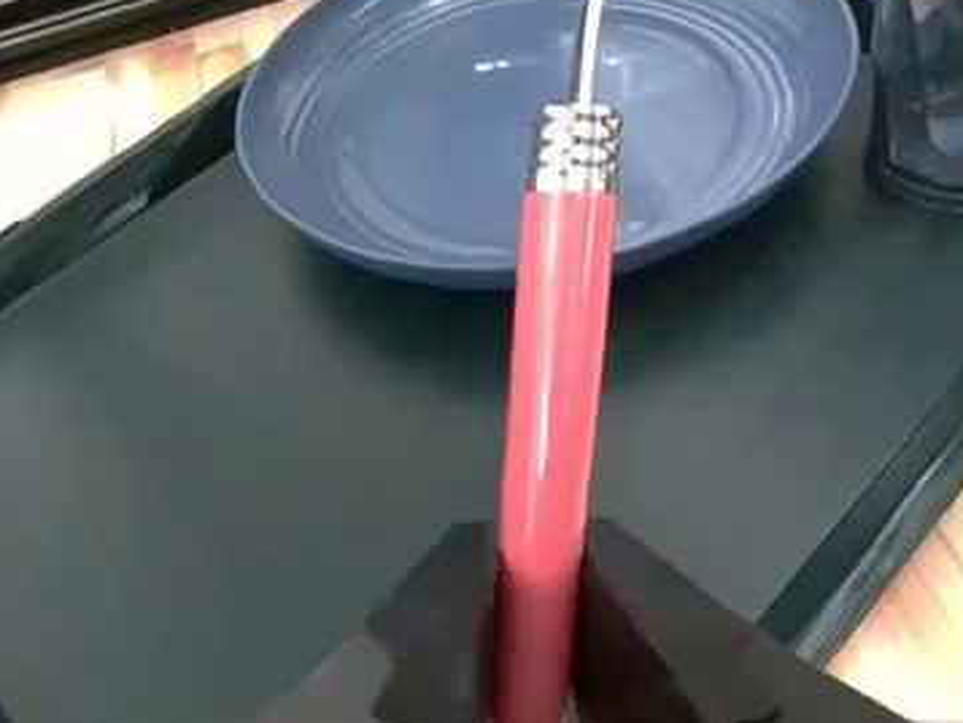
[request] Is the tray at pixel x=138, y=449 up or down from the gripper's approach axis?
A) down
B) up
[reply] A
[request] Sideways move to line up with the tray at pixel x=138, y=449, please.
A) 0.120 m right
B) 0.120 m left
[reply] B
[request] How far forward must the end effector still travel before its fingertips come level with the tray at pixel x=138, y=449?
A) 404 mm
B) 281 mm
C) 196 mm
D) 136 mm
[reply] C
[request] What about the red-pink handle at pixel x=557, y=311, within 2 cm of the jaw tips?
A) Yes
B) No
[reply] B
